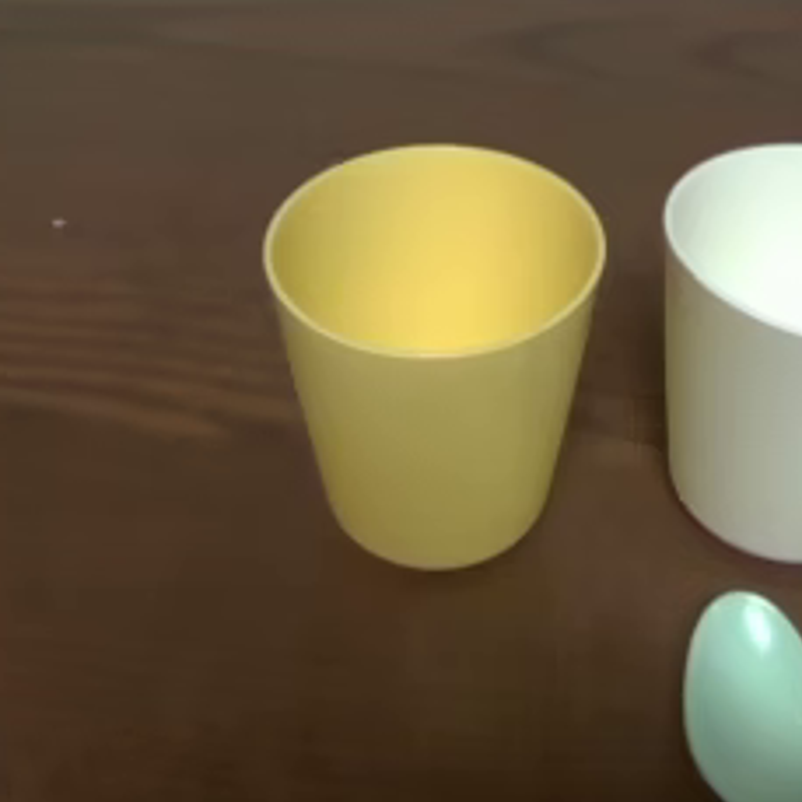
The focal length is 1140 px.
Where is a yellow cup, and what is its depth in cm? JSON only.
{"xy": [436, 239], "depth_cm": 29.3}
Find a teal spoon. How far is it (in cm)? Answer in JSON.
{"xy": [761, 723], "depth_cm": 23.9}
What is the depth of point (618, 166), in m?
0.431
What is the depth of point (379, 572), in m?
0.282
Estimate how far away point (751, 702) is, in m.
0.243
